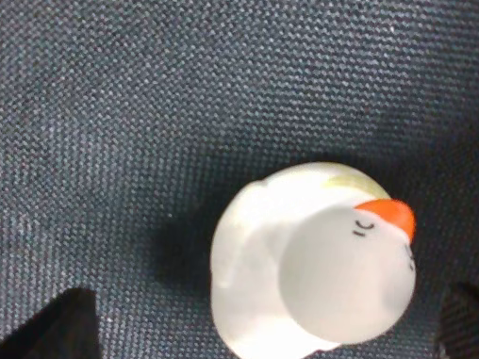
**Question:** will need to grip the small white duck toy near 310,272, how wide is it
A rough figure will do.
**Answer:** Something like 5 cm.

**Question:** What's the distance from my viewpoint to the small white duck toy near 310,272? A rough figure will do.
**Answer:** Roughly 11 cm.

